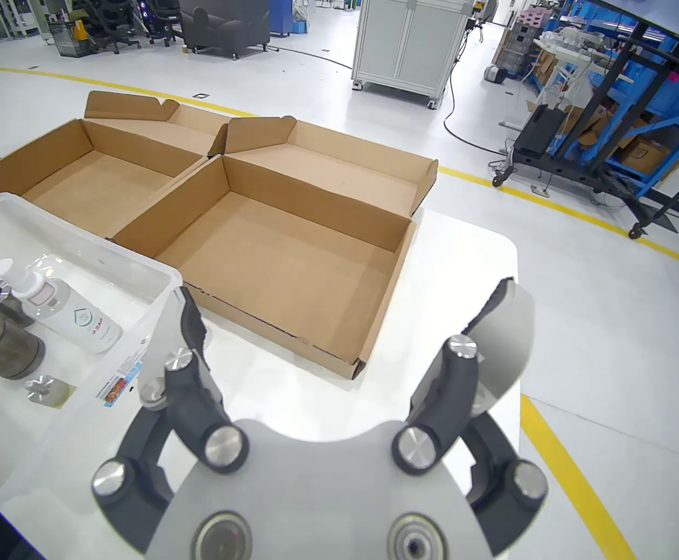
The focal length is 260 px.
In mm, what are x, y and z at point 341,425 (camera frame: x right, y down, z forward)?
(0, 145, 261)

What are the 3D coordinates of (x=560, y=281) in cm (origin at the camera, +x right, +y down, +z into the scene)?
(104.7, 0.9, 119.4)

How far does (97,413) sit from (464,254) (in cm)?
47.9

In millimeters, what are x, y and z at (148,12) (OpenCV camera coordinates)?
(-2548, -3563, 2856)

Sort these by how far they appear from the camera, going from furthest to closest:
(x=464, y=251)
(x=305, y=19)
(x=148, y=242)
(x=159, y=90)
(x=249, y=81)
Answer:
(x=305, y=19) > (x=249, y=81) > (x=159, y=90) > (x=464, y=251) > (x=148, y=242)

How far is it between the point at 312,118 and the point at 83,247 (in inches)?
79.40

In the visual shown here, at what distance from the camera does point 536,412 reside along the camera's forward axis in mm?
858

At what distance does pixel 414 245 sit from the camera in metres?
0.417

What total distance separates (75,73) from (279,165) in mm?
3716

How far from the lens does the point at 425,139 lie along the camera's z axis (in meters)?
1.861

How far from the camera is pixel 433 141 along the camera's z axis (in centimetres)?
185.3

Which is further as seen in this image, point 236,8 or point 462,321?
point 236,8

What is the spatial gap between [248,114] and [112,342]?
209.8 centimetres

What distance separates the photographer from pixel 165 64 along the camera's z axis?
95.33 inches

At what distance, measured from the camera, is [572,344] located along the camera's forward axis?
101.2 centimetres

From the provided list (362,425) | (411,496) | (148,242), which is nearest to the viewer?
(411,496)

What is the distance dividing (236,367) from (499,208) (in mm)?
1656

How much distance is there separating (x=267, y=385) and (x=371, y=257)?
0.224 m

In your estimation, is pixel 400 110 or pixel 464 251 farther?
pixel 400 110

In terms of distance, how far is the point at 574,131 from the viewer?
138.5 cm

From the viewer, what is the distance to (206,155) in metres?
0.388

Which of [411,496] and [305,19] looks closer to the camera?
[411,496]

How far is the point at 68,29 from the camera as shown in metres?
2.368
